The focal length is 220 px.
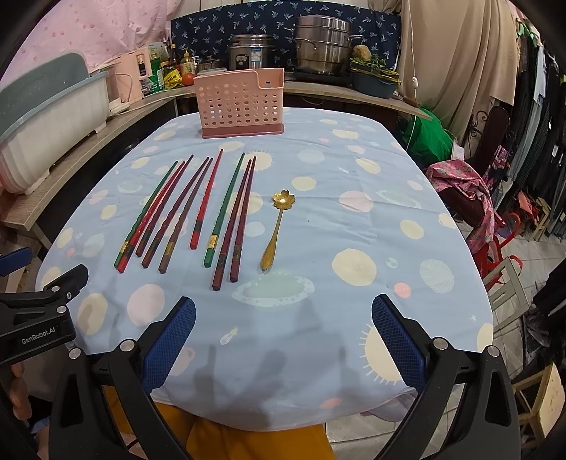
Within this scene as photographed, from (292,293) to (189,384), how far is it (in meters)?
0.125

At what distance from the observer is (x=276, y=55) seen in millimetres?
1013

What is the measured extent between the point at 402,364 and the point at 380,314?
0.106ft

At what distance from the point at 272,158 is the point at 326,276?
239 millimetres

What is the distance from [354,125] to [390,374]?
562mm

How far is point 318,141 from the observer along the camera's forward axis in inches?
16.21

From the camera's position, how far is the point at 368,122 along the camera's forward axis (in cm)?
54.8

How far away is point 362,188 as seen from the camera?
0.306 meters

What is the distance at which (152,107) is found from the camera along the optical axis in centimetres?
51.5

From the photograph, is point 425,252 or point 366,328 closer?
point 366,328

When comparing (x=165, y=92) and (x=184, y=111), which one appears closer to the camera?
(x=165, y=92)

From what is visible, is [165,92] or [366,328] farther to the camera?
[165,92]

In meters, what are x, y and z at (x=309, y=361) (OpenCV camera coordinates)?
(0.020, 0.100, 0.157)

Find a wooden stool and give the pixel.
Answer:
(544, 400)

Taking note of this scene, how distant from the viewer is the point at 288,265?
219mm

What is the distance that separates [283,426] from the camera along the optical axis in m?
0.123

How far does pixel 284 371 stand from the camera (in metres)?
0.152

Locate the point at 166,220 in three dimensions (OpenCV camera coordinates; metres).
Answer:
(-0.153, -0.023, 0.256)
